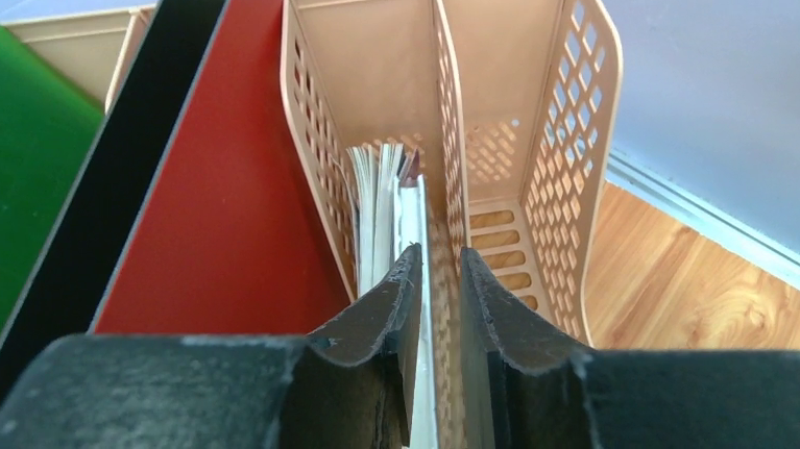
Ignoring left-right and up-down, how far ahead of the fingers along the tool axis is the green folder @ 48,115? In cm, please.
11.4
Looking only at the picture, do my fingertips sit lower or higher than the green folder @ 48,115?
lower
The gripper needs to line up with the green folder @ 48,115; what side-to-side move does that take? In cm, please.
22.1 left
